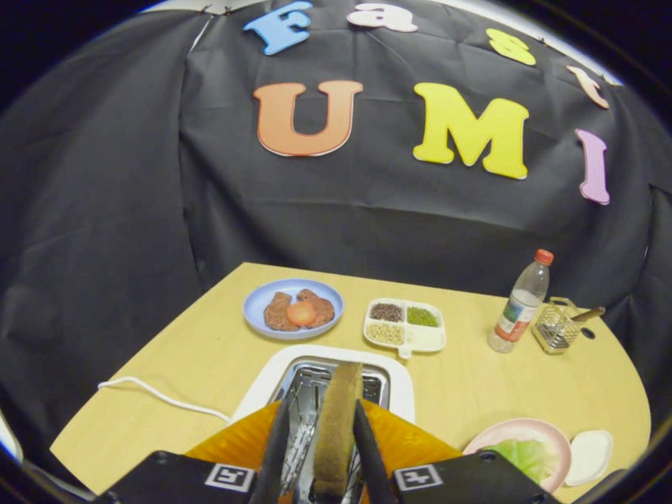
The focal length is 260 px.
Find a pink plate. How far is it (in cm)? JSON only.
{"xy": [523, 427], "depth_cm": 23.6}
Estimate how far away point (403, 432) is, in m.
0.099
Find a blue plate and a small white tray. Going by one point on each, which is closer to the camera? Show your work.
Blue plate: pixel (288, 285), depth ≈ 59.0 cm
Small white tray: pixel (422, 336), depth ≈ 44.9 cm
Compare the depths: 44.9 < 59.0
Closer: small white tray
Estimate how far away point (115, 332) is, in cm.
58.2
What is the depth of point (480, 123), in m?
0.507
